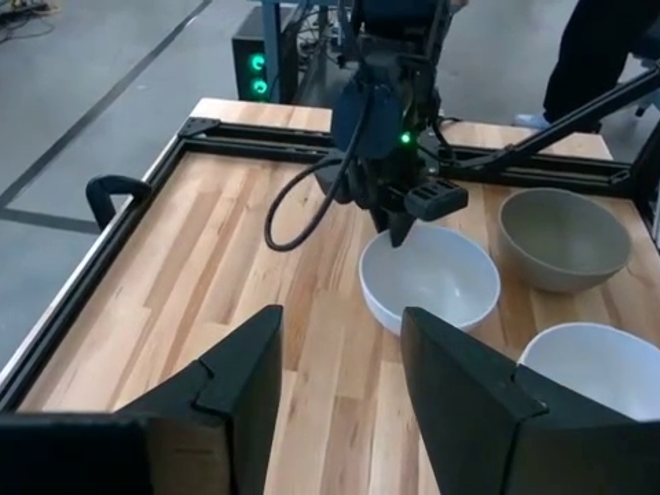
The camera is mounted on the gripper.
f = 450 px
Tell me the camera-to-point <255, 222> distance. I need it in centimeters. Approximately 64.8 cm
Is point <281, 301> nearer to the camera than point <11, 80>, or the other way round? Point <281, 301>
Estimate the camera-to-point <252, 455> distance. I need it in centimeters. Approximately 6.9 cm
